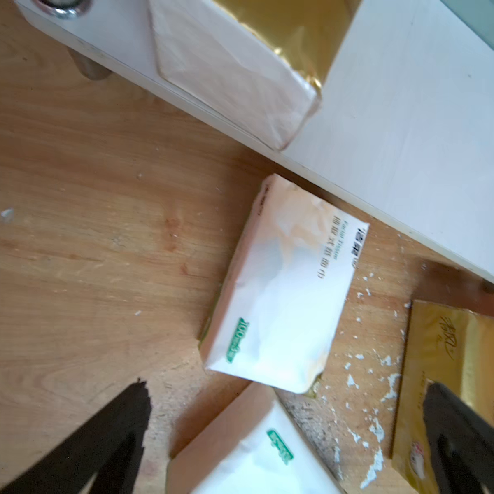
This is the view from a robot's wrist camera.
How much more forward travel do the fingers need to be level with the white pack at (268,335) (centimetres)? Estimated 7.8 cm.
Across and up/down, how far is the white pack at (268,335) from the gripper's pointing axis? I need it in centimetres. You'd move 1.0 cm left and 5.2 cm down.
